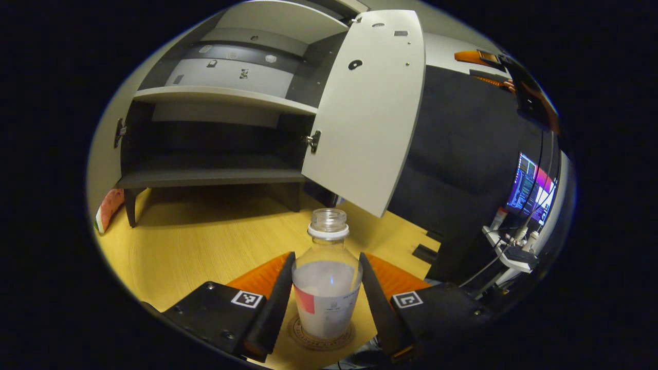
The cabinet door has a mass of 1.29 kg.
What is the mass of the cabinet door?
1.29 kg
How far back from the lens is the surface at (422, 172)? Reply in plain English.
The surface at (422, 172) sits about 80.9 centimeters away.
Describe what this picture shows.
A fisheye view shows a gripper's black and orange jaws around an open bottle on a yellowish tabletop, with an open cabinet behind it and a lit screen off to the right.
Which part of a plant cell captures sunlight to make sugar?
The chloroplast
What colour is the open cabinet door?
The open cabinet door is white.
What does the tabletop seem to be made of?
The tabletop seems to be made of wood or a wood-look laminate.
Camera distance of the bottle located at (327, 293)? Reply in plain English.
The bottle located at (327, 293) sits about 9.6 centimeters away.
